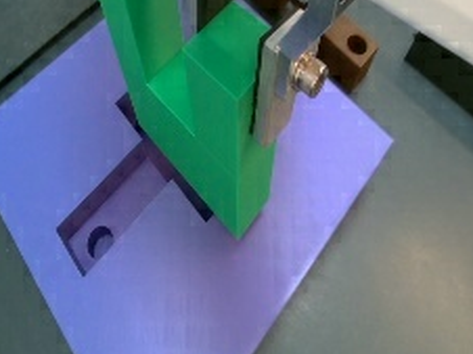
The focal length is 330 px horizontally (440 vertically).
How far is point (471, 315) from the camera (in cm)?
24.6
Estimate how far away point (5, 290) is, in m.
0.256
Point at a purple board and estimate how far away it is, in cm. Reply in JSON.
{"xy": [164, 325], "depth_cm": 19.5}
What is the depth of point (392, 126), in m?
0.307
